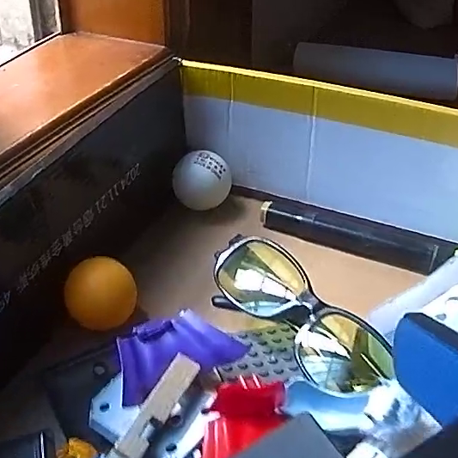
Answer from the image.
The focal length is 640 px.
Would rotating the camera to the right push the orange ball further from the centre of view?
yes
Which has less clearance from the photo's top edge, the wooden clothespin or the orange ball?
the orange ball
